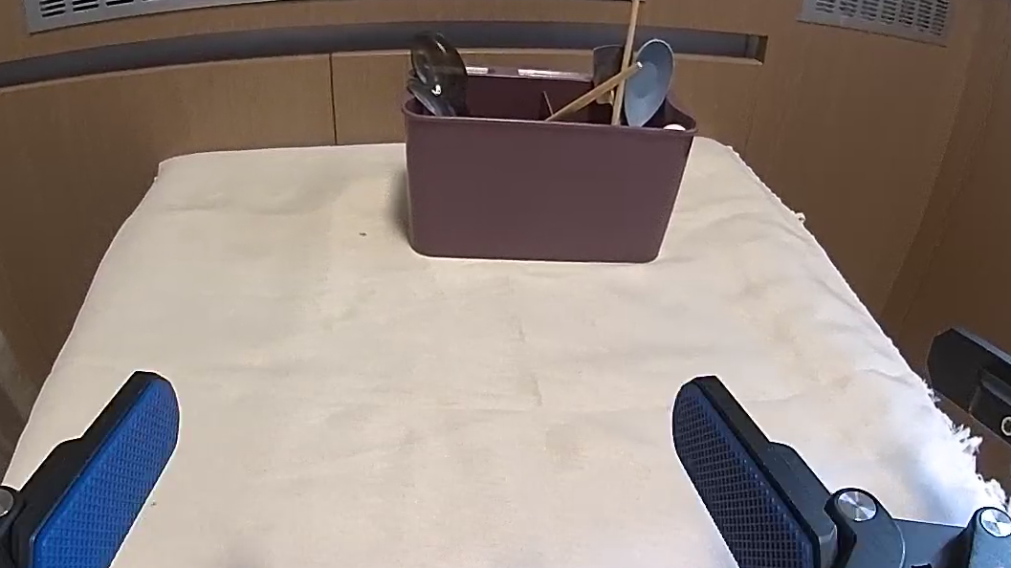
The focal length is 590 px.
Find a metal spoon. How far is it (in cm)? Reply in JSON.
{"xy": [439, 66], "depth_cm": 38.1}
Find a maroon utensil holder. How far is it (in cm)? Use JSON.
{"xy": [503, 183], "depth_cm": 36.4}
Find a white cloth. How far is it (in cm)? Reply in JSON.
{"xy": [423, 554], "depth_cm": 21.7}
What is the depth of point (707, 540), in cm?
21.0
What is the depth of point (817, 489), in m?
0.067
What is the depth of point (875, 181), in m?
0.618
